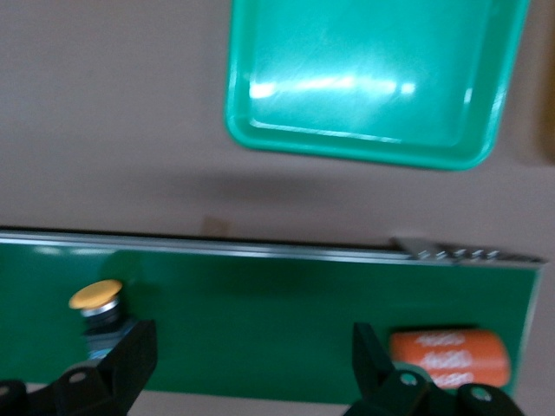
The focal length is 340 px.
The distance from the surface at [369, 222] to the surface at [440, 117] is 4.9 in.
In this image, the depth of the surface at [369, 222] is roughly 13.9 in.
Looking through the camera, the surface at [388, 42] is about 12.4 in away.
Looking through the camera, the surface at [440, 117] is about 12.9 in away.
The camera is separated from the surface at [263, 324] by 12.1 in.
The estimated depth of the surface at [237, 396] from the camera is 12.8 in.
